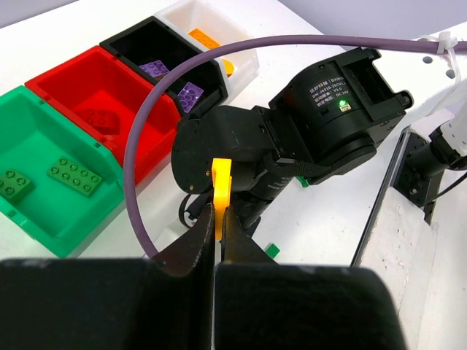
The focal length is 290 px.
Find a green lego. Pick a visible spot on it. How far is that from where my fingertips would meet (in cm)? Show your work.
Where the fingertips would meet: at (221, 210), depth ≈ 14.9 cm
Green lego: at (74, 175), depth ≈ 38.4 cm
Ahead = object depth - fingertip depth = 38.4 - 14.9 = 23.5 cm
Right of the fingertips ≈ -20.8 cm
Down from the fingertips ≈ -2.0 cm
Distance = sqrt(ahead^2 + right^2 + down^2) = sqrt(23.5^2 + (-20.8)^2 + (-2.0)^2) = 31.4 cm
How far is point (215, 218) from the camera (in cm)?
12.1
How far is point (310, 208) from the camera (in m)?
0.496
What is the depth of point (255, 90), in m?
0.587
